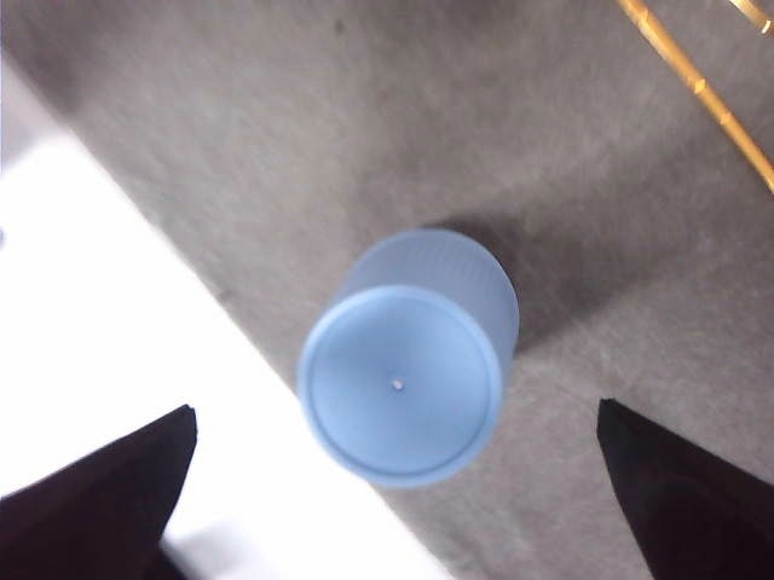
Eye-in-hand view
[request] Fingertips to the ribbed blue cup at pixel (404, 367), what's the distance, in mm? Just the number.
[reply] 28
